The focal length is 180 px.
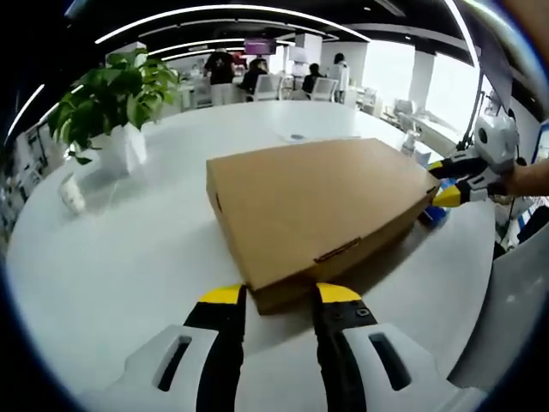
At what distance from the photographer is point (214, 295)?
92mm

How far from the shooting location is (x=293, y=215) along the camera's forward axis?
0.137 m

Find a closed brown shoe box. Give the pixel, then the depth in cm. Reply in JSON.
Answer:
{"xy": [322, 210], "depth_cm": 14.2}

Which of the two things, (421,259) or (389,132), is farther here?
(389,132)

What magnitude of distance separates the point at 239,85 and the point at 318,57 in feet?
12.625

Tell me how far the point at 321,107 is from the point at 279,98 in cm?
209.4

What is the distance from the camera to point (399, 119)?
2.836 meters

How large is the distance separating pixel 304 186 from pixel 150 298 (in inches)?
8.44

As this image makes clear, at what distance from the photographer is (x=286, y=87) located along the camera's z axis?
344.7 centimetres

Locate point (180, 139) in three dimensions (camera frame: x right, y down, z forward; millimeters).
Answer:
(-315, -207, 482)

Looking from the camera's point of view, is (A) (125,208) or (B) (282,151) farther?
(A) (125,208)

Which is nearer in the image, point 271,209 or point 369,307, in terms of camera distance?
point 271,209

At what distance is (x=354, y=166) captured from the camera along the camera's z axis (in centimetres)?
19.9

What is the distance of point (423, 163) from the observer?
1.250ft

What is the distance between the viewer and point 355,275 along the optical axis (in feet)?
0.641

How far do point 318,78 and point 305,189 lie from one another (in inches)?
122.17

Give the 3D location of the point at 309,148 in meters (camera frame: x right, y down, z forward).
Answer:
(0.037, -0.074, 0.224)

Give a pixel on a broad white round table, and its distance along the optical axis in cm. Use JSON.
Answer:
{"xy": [129, 257], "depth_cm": 18.1}

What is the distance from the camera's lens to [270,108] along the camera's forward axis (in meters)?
0.773
